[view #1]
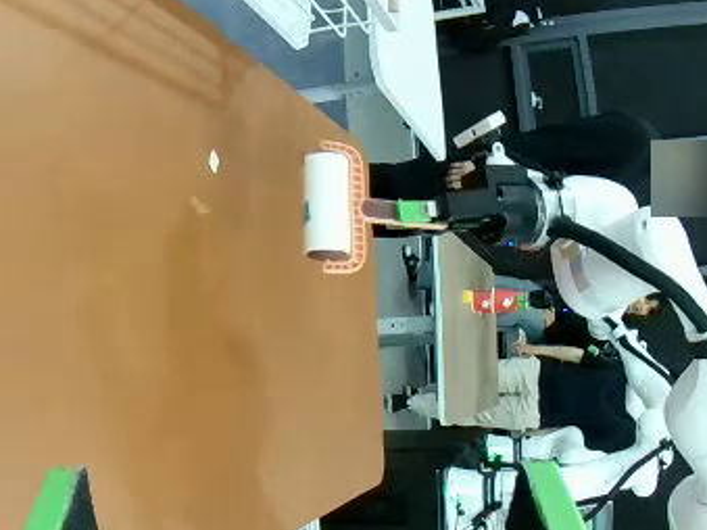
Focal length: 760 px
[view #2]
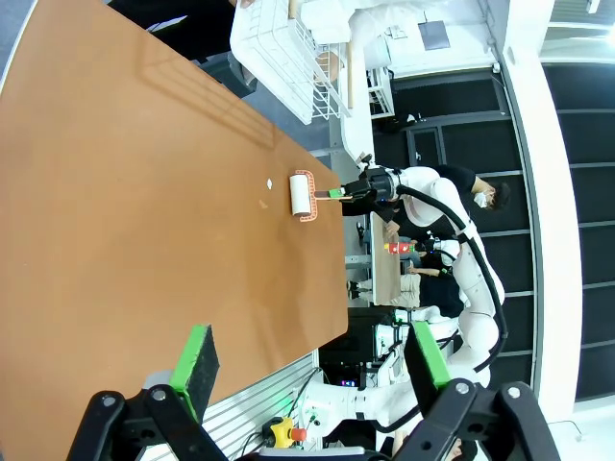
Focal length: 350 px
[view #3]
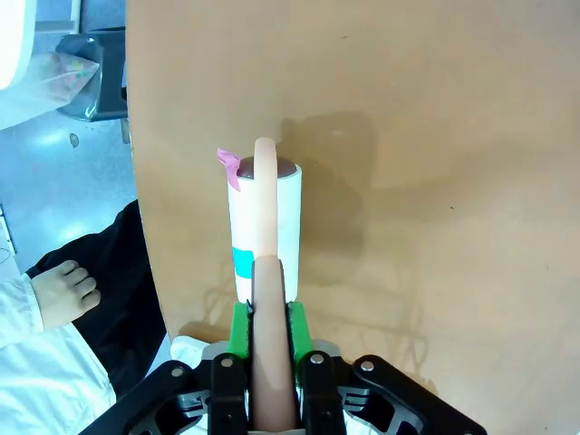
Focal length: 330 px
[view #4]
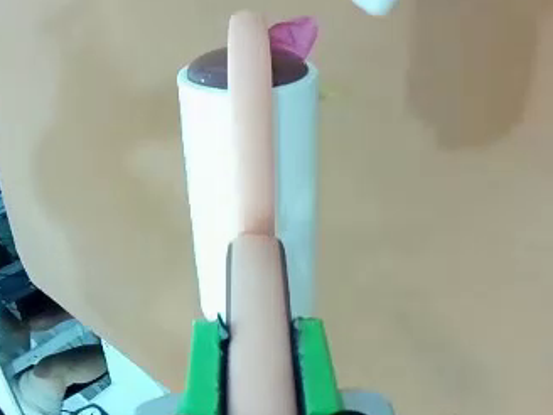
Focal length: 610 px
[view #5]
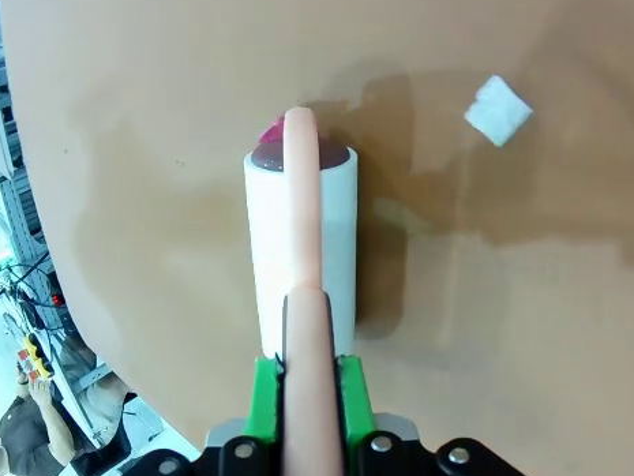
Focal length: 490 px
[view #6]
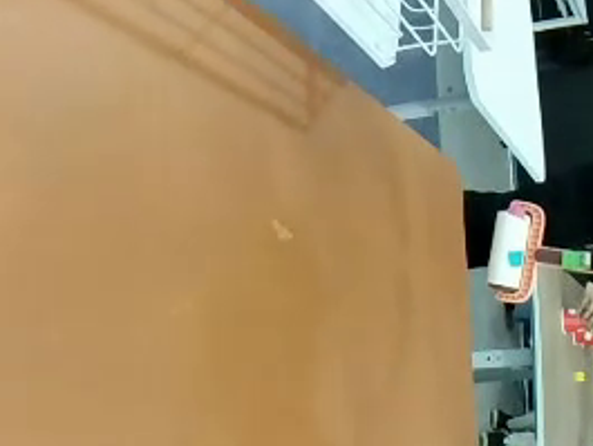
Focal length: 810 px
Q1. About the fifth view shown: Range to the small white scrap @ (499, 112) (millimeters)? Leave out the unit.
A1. 164

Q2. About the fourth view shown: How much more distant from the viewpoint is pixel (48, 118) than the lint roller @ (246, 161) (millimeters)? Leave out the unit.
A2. 439

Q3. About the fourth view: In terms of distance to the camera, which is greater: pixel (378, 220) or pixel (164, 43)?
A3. pixel (164, 43)

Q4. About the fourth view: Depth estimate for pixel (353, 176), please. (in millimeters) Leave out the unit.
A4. 349

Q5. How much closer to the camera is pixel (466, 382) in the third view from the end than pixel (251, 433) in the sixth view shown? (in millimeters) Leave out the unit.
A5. 331

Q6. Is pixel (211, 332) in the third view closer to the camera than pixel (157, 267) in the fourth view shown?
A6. Yep.

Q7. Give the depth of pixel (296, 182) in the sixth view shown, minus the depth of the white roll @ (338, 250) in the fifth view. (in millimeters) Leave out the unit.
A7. 625

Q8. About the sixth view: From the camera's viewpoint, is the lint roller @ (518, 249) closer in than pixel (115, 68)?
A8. Nope.

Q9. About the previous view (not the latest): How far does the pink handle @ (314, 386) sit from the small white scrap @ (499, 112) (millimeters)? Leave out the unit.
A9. 113

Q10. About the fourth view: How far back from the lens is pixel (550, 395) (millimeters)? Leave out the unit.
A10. 303

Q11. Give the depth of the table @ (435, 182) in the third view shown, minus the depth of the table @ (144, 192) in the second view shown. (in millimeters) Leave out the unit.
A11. -236

